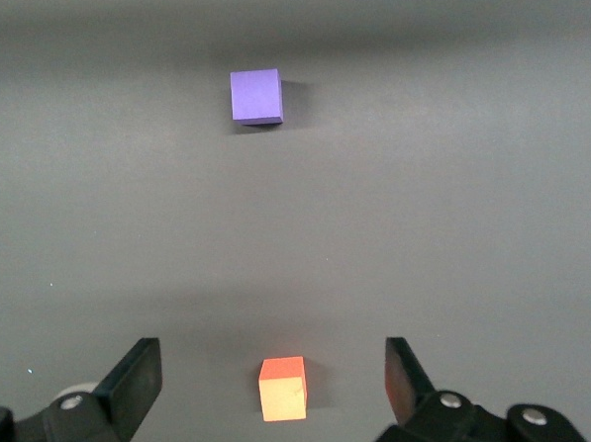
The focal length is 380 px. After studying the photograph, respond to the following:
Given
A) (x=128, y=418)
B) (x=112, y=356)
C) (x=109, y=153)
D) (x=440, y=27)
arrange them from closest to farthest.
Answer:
(x=128, y=418) → (x=440, y=27) → (x=109, y=153) → (x=112, y=356)

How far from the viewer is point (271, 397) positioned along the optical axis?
534mm

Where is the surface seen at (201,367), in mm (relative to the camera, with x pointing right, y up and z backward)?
(-147, -228, -595)

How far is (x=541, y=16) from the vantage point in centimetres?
51.1

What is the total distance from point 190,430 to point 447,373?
16.23 inches

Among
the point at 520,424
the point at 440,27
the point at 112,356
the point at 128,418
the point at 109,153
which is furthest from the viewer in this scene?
the point at 112,356

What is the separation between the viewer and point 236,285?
1.890 feet

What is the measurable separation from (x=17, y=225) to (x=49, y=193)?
0.076m

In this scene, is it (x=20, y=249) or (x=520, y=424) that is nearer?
(x=520, y=424)

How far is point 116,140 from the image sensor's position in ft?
1.826

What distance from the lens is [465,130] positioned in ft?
1.751

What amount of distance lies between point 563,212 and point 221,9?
56.1cm

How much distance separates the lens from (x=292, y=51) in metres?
0.531

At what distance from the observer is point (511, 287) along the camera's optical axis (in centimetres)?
55.8

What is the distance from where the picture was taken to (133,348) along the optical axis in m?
0.137

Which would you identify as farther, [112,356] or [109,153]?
[112,356]

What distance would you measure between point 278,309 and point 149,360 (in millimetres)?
446

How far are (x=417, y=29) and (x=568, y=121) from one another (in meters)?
0.245

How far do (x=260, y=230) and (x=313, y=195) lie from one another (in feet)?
0.305

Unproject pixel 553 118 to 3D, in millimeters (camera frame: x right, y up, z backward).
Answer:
(357, 142, -527)

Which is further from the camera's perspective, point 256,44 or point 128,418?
point 256,44

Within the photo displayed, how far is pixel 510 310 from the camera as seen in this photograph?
563mm

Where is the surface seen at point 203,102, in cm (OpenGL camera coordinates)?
(-13.2, 17.0, -54.4)
